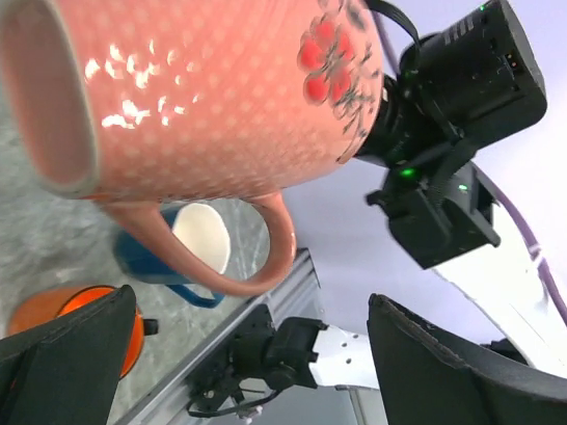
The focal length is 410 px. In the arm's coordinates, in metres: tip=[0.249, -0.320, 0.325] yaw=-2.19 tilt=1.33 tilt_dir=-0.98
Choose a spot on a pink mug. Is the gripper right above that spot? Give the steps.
Pink mug: at (149, 103)
Going straight down, the gripper lands at: (239, 301)
Gap right in the picture ≈ -0.069 m
Gap up in the picture ≈ 0.034 m
Picture right, in the arm's axes = (cos(yaw), sin(yaw)) = (cos(-2.19), sin(-2.19)) = (-0.580, -0.814)
Picture up, in the arm's axes = (-sin(yaw), cos(yaw)) = (0.814, -0.580)
Move = gap right × picture right + gap up × picture up = -0.069 × (-0.580, -0.814) + 0.034 × (0.814, -0.580) = (0.068, 0.036) m
New position = tip + move = (0.249, -0.320) + (0.068, 0.036) = (0.317, -0.284) m
Distance to move = √(0.068² + 0.036²) = 0.077 m
Lined up (within 0.02 m)? 0.077 ≥ 0.02, so no
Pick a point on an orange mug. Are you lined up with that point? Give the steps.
Orange mug: at (47, 306)
Going straight down, the gripper lands at: (239, 301)
Gap right in the picture ≈ 0.053 m (measured in the arm's xy plane; from this camera angle, the point appears left of the landing spot)
Gap up in the picture ≈ 0.020 m
Picture right, in the arm's axes = (cos(yaw), sin(yaw)) = (cos(-2.19), sin(-2.19)) = (-0.580, -0.814)
Picture up, in the arm's axes = (-sin(yaw), cos(yaw)) = (0.814, -0.580)
Move = gap right × picture right + gap up × picture up = 0.053 × (-0.580, -0.814) + 0.020 × (0.814, -0.580) = (-0.014, -0.055) m
New position = tip + move = (0.249, -0.320) + (-0.014, -0.055) = (0.235, -0.375) m
Distance to move = √((-0.014)² + (-0.055)²) = 0.057 m
Lined up (within 0.02 m)? 0.057 ≥ 0.02, so no
